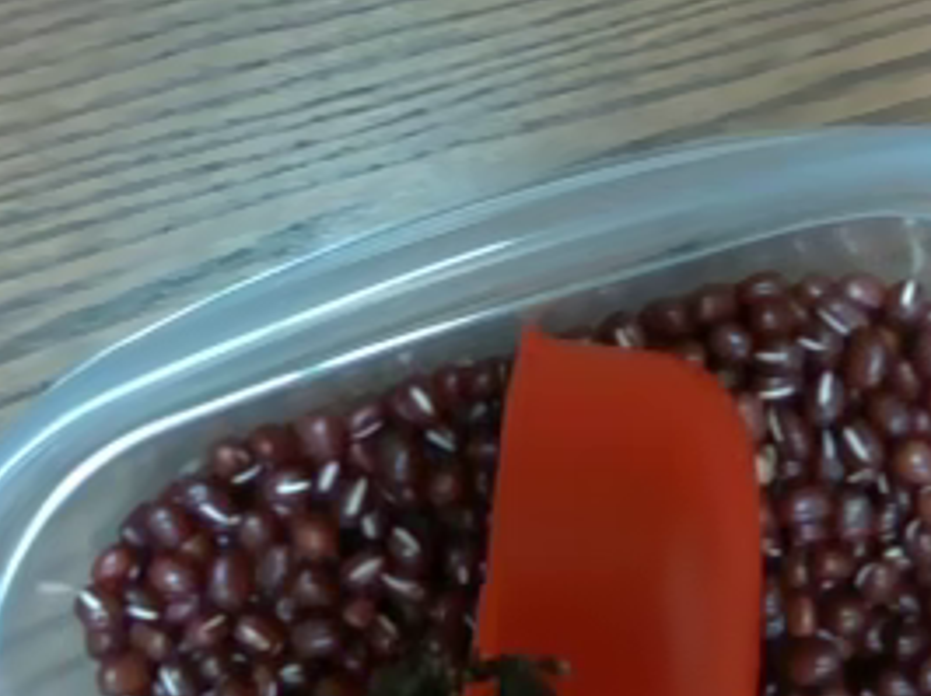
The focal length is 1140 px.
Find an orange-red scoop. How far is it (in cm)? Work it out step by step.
Location: (621, 561)
Endpoints: (487, 579), (758, 613)
Size in pixels = sqrt((758 - 487)^2 + (613 - 579)^2) = 273 px
Actual size ≈ 3.1 cm
Depth = focal length * actual size / size in pixels = 1140 * 3.1 / 273 = 12.9 cm
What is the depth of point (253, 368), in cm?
12.7
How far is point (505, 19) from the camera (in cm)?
20.2
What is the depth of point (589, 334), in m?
0.159
